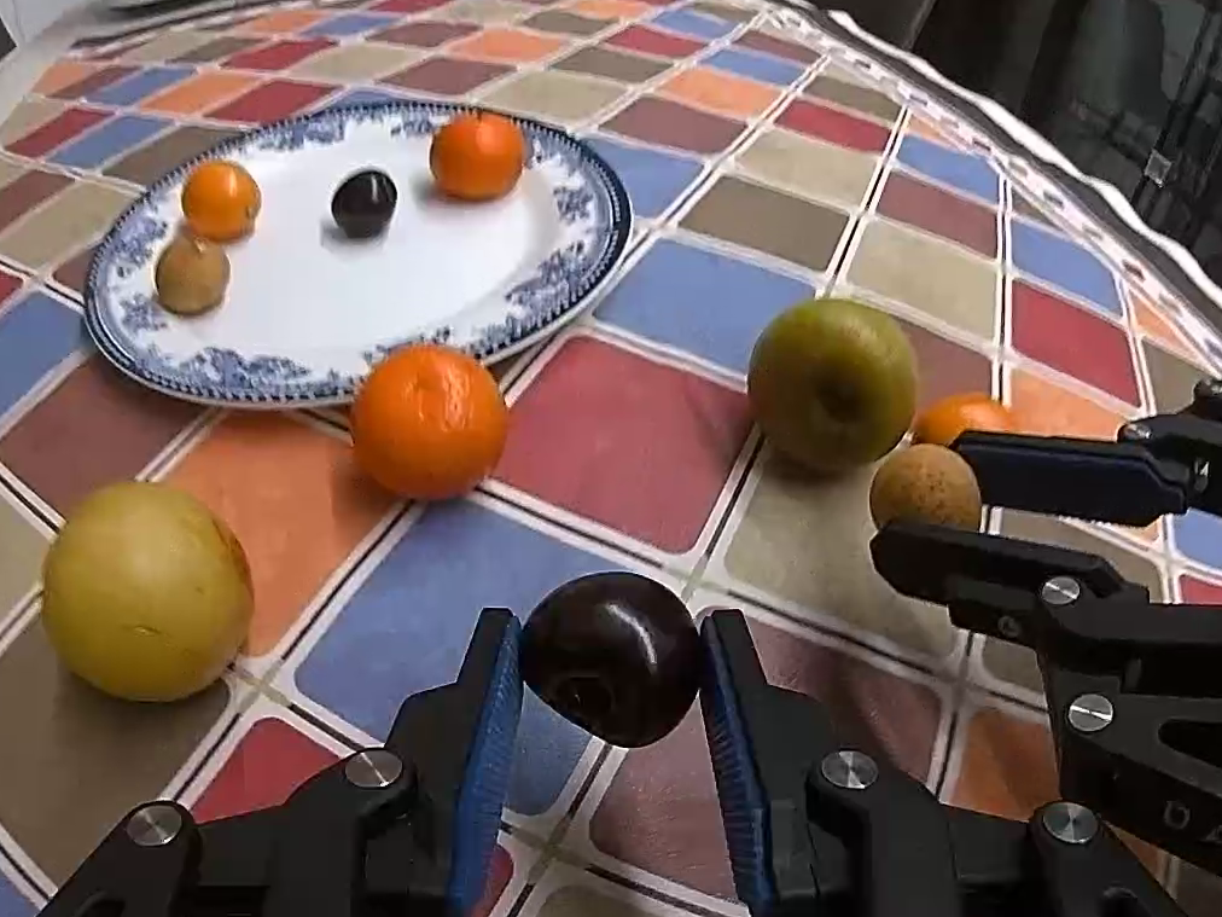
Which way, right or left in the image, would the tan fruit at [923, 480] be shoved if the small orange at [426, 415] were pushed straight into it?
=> right
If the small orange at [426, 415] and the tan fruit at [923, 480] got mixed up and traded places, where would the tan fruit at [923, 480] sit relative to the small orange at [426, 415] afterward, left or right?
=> left
